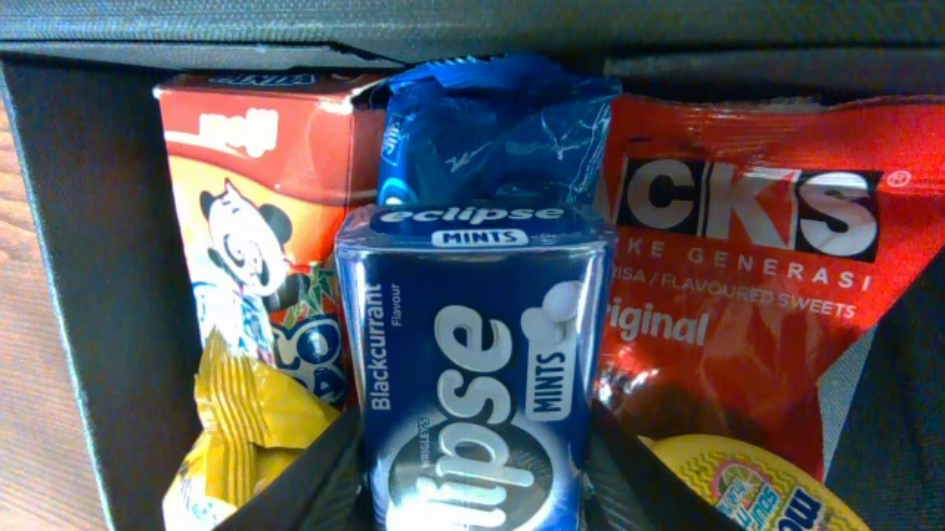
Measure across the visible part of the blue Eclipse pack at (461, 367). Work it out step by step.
True size ≈ 3.4 cm
Endpoints: (355, 367), (594, 367)
Apparent size = 594 − 355 = 239 px
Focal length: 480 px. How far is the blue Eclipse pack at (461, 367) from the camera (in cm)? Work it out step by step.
Depth = focal length × true size ÷ apparent size = 480 × 3.4 ÷ 239 = 6.8 cm
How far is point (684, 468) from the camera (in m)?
0.099
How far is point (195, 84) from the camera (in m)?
0.112
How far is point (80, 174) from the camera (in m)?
0.108
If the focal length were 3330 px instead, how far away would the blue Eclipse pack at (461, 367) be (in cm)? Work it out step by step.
Depth = focal length × true size ÷ apparent size = 3330 × 3.4 ÷ 239 = 47.4 cm
